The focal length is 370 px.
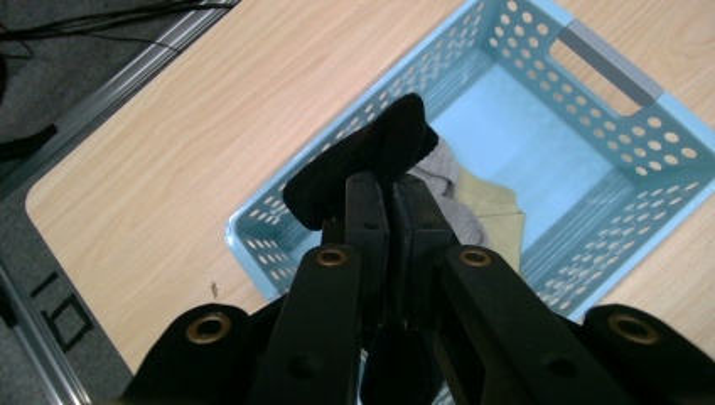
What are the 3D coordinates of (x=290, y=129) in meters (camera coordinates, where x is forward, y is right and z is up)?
(0.365, -0.066, 0.073)

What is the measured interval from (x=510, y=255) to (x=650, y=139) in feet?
0.440

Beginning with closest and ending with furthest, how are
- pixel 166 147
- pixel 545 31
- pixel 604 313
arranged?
1. pixel 604 313
2. pixel 545 31
3. pixel 166 147

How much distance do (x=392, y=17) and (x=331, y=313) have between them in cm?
37.3

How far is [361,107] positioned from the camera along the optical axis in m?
0.277

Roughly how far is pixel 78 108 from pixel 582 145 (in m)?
1.361

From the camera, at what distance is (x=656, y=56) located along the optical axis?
334 millimetres

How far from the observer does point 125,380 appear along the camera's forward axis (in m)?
0.986

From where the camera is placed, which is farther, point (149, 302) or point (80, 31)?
point (80, 31)

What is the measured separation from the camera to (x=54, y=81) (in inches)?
45.59

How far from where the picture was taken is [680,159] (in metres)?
0.263

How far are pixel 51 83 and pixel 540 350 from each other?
154.5 cm

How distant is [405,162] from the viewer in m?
0.114

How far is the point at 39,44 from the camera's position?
1186mm

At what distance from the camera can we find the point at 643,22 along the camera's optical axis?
339 mm

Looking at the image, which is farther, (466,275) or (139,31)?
(139,31)

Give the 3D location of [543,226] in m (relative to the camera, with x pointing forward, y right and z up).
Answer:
(0.323, 0.165, -0.021)

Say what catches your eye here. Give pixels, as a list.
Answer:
- black sock (371, 152)
